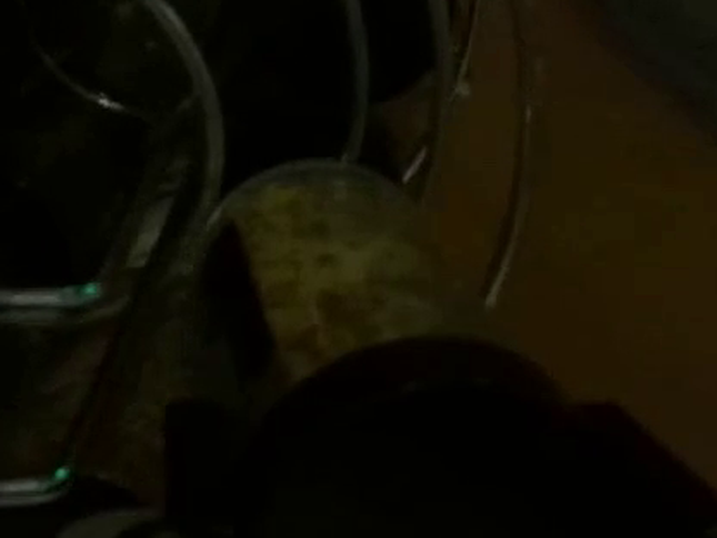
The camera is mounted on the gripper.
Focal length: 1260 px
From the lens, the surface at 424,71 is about 24.9 centimetres away.
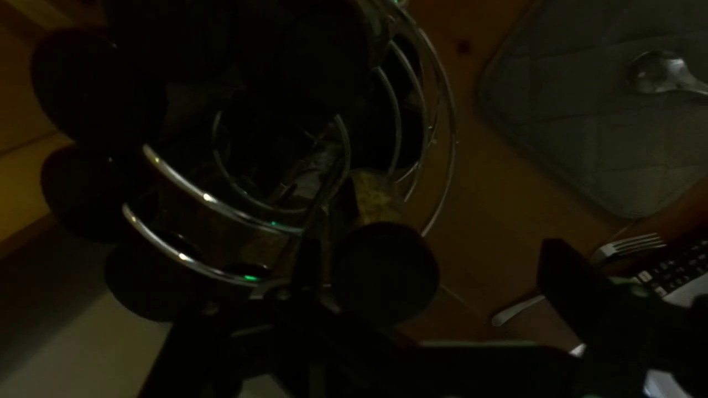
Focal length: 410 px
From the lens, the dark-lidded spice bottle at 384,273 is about 15.3 centimetres away.
